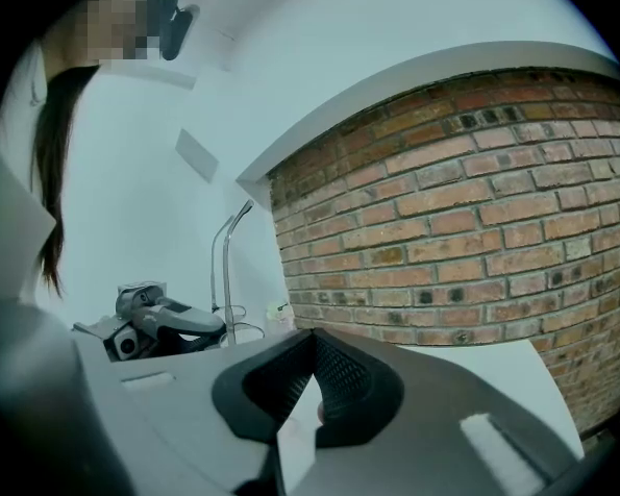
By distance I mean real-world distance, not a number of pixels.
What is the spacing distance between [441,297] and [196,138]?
985 millimetres

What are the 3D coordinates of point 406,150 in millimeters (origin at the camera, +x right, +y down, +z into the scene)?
(253, -261, 337)

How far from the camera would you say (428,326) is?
328 millimetres

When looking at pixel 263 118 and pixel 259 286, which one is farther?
pixel 259 286

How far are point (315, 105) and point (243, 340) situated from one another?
77.2 cm

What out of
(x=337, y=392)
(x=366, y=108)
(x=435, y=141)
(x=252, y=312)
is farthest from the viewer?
(x=252, y=312)

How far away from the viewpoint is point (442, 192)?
0.980ft

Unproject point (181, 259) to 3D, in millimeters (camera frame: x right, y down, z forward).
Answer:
(-444, 39, 463)

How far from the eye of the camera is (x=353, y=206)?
0.449 meters

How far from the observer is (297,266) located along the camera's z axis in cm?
61.2

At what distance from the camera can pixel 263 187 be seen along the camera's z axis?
0.679 meters

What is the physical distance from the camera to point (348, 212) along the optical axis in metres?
0.461

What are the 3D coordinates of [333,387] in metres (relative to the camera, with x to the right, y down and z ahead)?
(0.014, 0.085, 0.076)

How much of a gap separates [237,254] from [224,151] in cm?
42.6

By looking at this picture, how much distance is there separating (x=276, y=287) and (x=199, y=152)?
0.652m

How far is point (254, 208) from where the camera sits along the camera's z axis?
25.31 inches

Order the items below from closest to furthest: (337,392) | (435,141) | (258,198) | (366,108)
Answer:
(337,392), (435,141), (366,108), (258,198)

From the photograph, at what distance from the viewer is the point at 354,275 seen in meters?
0.461

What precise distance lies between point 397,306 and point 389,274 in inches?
3.76

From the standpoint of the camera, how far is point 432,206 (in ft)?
1.037

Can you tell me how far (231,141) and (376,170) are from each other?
0.550m

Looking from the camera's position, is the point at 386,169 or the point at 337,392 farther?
the point at 386,169

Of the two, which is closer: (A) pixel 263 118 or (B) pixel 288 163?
(A) pixel 263 118
